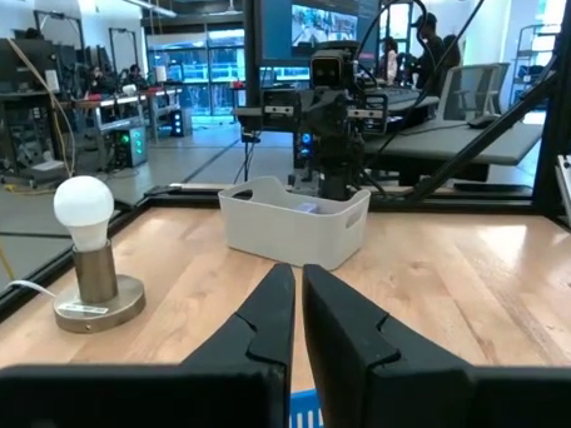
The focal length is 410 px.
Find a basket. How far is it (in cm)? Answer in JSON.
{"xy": [292, 235], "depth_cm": 53.3}
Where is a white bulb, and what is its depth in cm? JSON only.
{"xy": [83, 198], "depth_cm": 40.8}
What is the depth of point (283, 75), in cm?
123.1
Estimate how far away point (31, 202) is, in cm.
393.6
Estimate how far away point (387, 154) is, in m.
1.011
